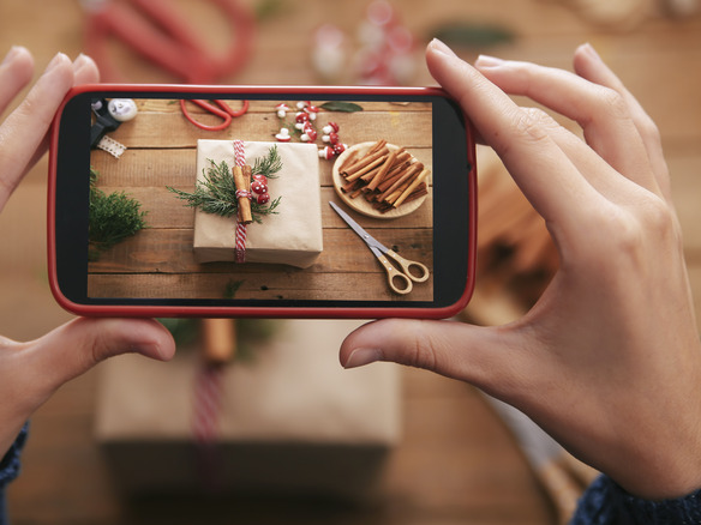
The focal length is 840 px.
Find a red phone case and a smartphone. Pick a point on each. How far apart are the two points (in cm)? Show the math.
Red phone case: pixel (267, 311), depth: about 28.6 cm
Smartphone: pixel (261, 204), depth: about 28.4 cm
Offset across the image: about 3.7 cm
Depth offset = 28.6 - 28.4 = 0.2 cm
Straight-line distance = sqrt(offset across the image^2 + depth offset^2) = sqrt(3.7^2 + 0.2^2) = 3.7 cm
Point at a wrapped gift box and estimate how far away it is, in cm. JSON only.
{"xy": [256, 418], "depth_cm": 41.3}
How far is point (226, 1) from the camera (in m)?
0.537
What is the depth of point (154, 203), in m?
0.290
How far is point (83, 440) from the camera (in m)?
0.496
